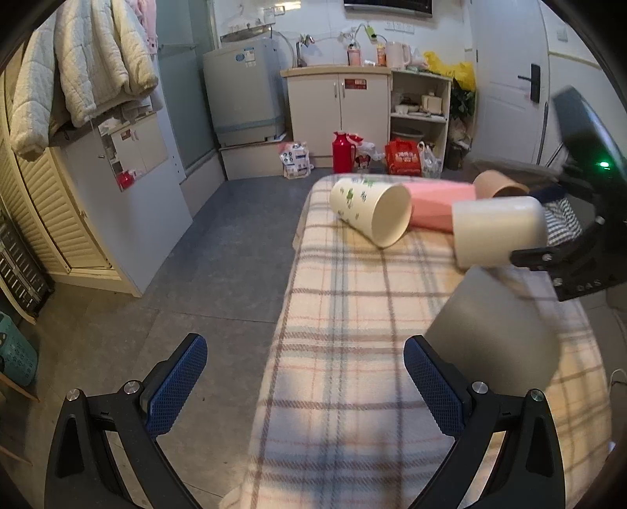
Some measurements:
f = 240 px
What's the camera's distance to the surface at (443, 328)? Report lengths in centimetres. Its depth is about 13.3 cm.
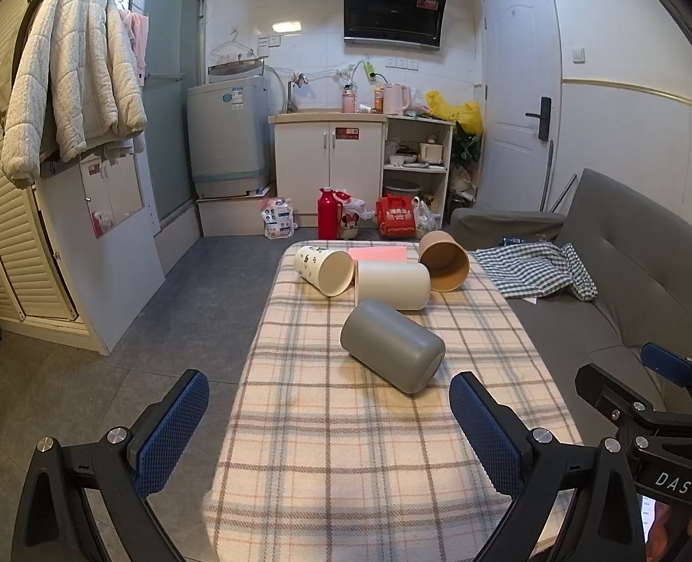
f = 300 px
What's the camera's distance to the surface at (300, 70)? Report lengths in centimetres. Its depth is about 177.6 cm.
